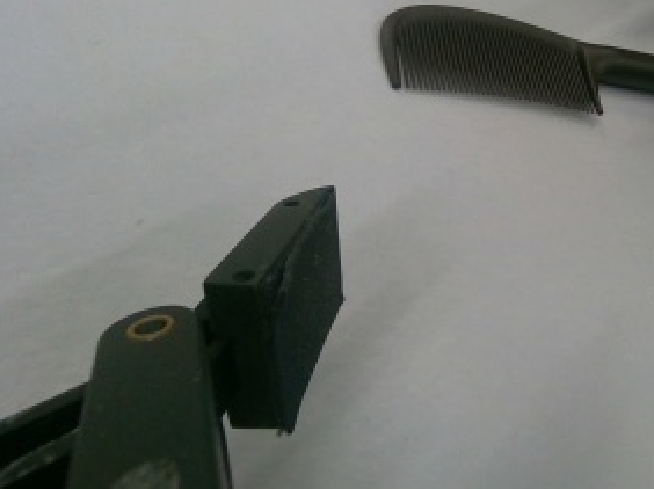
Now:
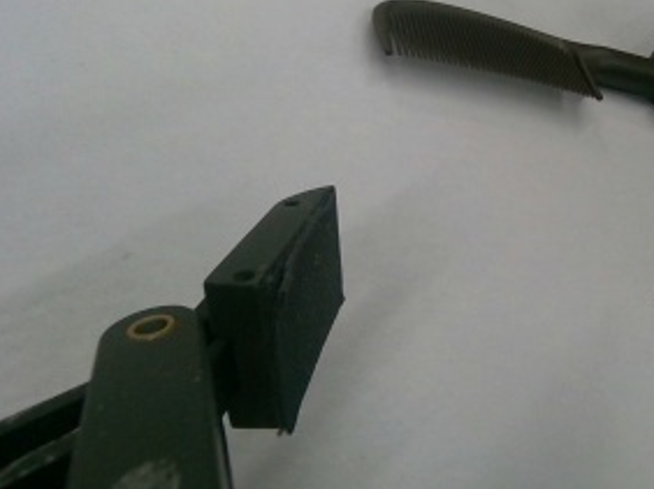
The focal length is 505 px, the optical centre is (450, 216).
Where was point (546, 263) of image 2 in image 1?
[555, 250]
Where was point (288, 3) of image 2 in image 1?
[308, 4]
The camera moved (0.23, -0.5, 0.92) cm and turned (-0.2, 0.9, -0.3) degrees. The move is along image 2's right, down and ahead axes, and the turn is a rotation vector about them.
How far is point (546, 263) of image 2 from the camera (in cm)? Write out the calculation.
Same point in image 1: (555, 250)
Lens distortion: small
Corrected for the turn = (555, 250) rotated by (0.2, -0.9, 0.3) degrees = (547, 249)
Parallax in y = 249 - 263 = -14 px
Pixels from centre = 249 - 216 = 33 px
Depth = (focal length * move down - pixels from centre * move ahead) / parallax = (505 * (-0.5) - 33 * 0.92) / (-14) = (-252.5 - 30.36) / (-14) = -282.86 / (-14) = 20.2 cm
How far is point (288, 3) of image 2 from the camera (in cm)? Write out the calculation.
Same point in image 1: (308, 4)
Lens distortion: small
Corrected for the turn = (308, 4) rotated by (0.2, -0.9, 0.3) degrees = (300, 0)
Parallax in x = 300 - 288 = 12 px
Pixels from centre = 300 - 450 = -150 px
Depth = (focal length * move right - pixels from centre * move ahead) / parallax = (505 * 0.23 - (-150) * 0.92) / 12 = (116.15 - (-138)) / 12 = 254.15 / 12 = 21.2 cm
